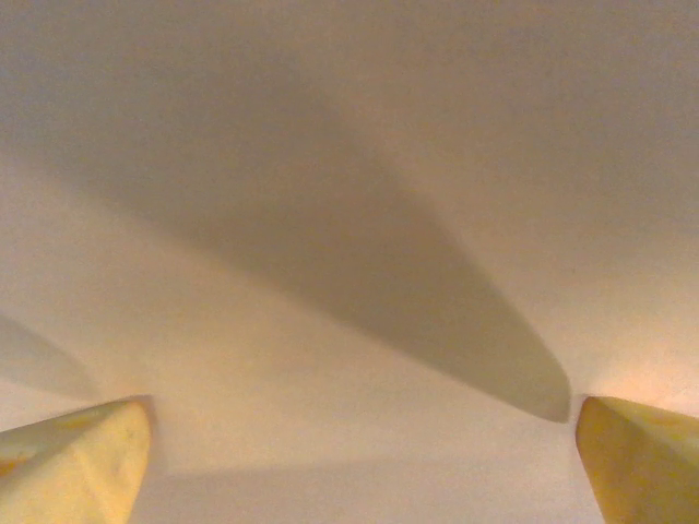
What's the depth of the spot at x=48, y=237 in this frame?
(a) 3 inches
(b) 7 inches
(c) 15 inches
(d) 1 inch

(a) 3 inches

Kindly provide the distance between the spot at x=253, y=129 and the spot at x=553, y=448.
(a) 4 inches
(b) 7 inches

(a) 4 inches

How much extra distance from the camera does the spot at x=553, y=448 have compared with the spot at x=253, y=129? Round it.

1 inch

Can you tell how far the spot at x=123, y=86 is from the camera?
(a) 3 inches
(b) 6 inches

(a) 3 inches

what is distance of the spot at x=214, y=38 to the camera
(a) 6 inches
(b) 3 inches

(b) 3 inches

